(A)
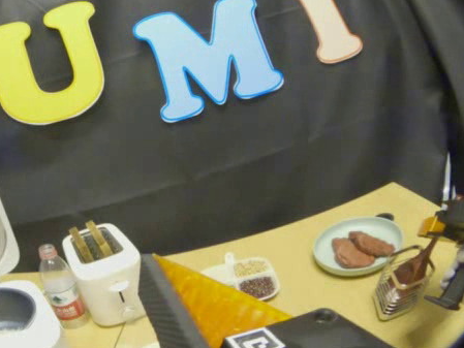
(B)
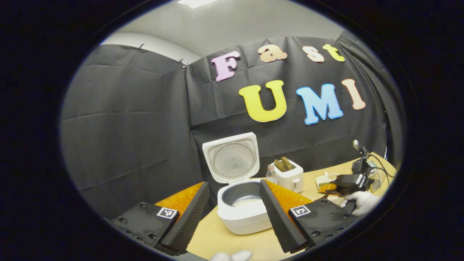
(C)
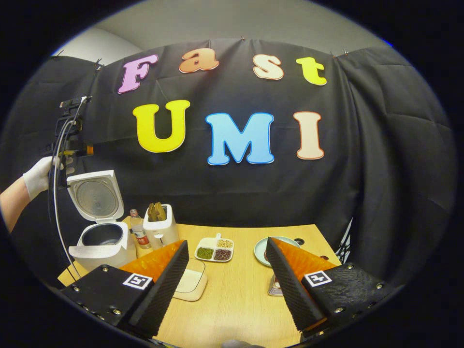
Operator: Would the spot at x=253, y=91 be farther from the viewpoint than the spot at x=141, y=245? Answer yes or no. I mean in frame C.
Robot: Yes
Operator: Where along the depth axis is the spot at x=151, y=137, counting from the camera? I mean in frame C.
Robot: 29 inches
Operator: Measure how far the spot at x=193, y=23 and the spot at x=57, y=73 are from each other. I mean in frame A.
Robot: 16 inches
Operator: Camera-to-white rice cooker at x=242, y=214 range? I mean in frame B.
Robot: 11 inches
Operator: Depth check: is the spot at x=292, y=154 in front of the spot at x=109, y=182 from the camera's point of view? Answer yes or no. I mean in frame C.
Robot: No
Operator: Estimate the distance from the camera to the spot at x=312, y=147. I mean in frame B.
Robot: 28 inches
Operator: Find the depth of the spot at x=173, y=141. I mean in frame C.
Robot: 30 inches
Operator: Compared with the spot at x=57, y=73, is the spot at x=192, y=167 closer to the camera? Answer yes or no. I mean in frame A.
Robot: No
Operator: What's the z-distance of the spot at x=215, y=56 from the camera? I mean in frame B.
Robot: 39 inches
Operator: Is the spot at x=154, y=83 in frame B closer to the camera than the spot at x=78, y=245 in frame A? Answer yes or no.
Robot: No
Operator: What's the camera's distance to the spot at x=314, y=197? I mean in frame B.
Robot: 14 inches
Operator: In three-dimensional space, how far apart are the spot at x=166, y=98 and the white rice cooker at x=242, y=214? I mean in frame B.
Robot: 41 inches
